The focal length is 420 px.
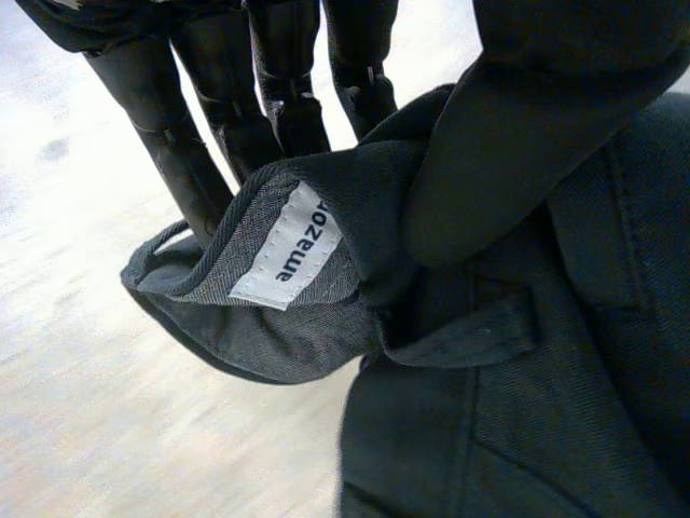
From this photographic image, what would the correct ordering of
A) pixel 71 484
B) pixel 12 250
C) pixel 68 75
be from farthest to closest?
pixel 68 75, pixel 12 250, pixel 71 484

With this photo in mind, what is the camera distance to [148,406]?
23.51 inches

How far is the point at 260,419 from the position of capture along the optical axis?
59.8cm

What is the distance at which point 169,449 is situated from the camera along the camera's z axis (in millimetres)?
576

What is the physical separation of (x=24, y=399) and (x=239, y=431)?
309 mm

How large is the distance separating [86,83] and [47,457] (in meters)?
0.69

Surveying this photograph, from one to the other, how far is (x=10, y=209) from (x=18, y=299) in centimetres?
17.2

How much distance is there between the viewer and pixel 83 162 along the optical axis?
0.76 m

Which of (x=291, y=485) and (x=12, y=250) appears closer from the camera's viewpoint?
(x=291, y=485)

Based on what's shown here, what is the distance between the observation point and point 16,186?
73.6 centimetres

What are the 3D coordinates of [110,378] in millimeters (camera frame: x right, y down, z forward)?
(-342, 168, 611)

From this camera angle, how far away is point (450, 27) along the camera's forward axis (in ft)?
3.15

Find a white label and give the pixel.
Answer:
(286, 246)

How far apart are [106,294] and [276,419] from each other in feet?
1.10

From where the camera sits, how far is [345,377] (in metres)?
0.63

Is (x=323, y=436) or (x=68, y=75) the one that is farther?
(x=68, y=75)

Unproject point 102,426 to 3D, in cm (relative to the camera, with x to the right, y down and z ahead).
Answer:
(-33.8, 22.8, 58.3)

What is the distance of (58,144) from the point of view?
0.78 m
